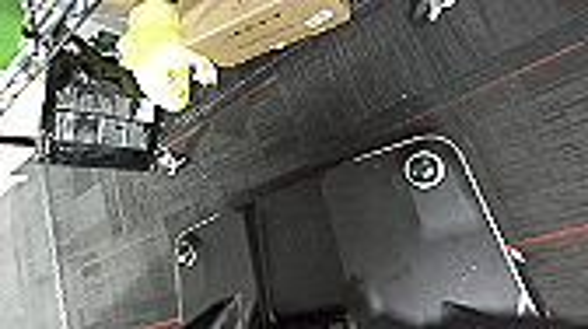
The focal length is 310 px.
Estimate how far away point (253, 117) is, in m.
0.958
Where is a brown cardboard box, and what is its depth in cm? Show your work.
Location: (264, 26)
Edges: (180, 33), (320, 33)
Apparent span = 320 - 180 = 140 px
Actual span ~ 28.8 cm
Distance = focal length * actual span / apparent span = 310 * 28.8 / 140 = 63.8 cm
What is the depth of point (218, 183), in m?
1.016
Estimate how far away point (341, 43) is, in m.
0.826
